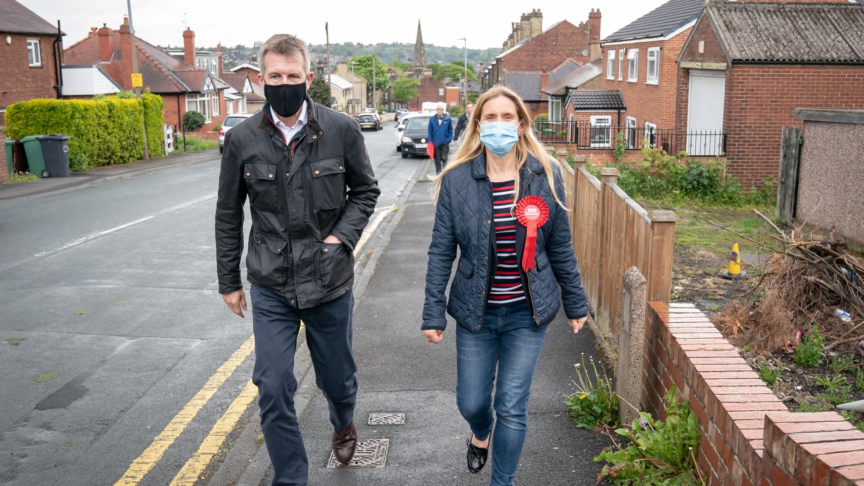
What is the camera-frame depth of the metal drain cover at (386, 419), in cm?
496.1
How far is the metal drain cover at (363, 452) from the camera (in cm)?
445.3
